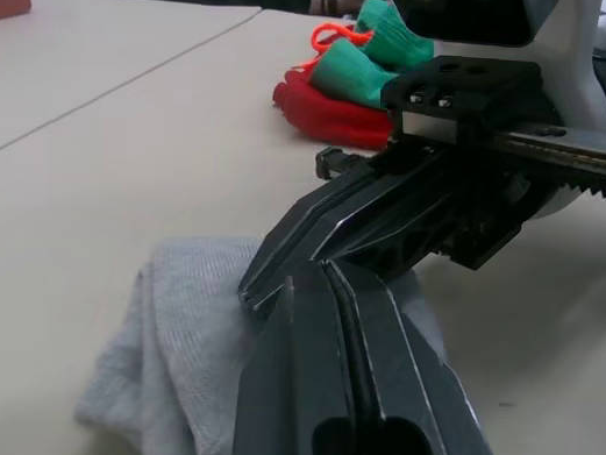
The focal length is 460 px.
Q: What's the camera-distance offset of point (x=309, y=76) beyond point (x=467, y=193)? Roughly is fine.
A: 18 centimetres.
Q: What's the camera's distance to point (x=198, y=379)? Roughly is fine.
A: 10 centimetres.
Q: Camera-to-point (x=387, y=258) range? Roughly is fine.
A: 12 centimetres.
